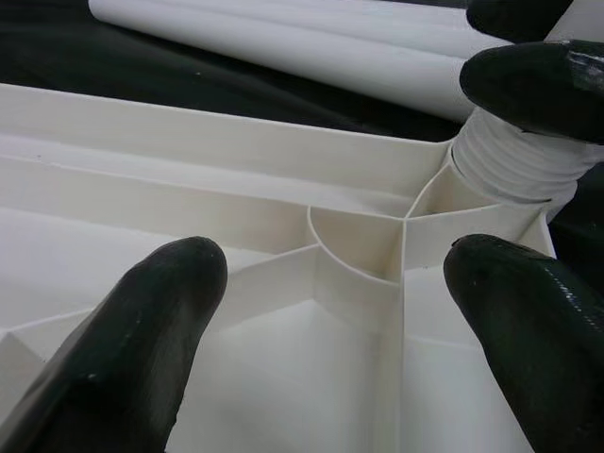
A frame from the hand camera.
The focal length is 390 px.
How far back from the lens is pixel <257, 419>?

Approx. 12.7 centimeters

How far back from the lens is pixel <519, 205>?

Approx. 16.0 centimeters

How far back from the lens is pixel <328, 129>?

Approx. 19.2 centimeters

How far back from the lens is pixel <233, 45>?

Approx. 30.2 centimeters

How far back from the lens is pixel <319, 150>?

Approx. 19.9 centimeters

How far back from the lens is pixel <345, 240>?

Approx. 16.5 centimeters

